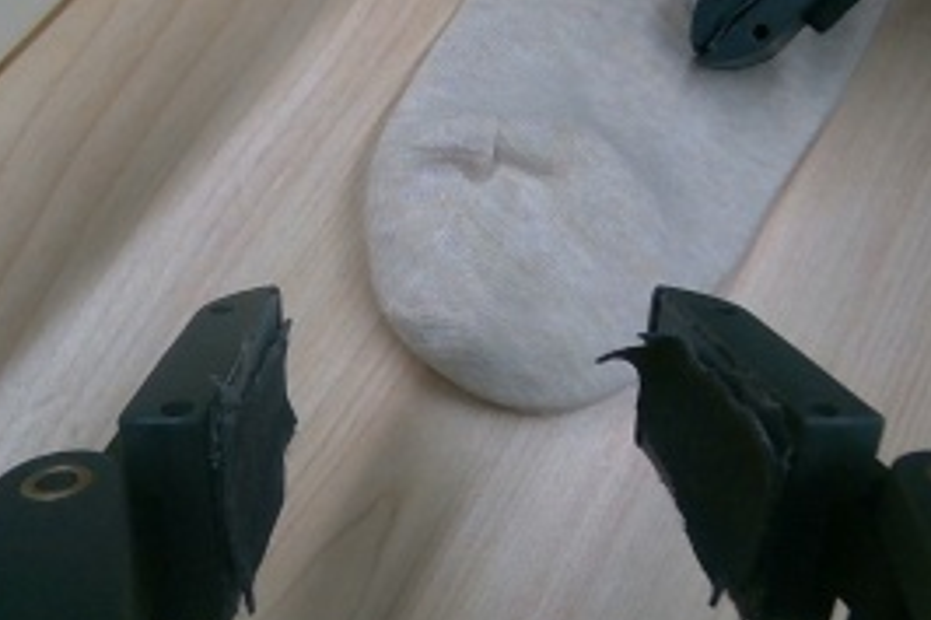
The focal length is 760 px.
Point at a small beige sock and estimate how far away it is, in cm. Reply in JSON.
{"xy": [586, 159], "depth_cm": 16.9}
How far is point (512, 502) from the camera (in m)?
0.15
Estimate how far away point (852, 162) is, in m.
0.18
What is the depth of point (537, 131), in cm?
16.9
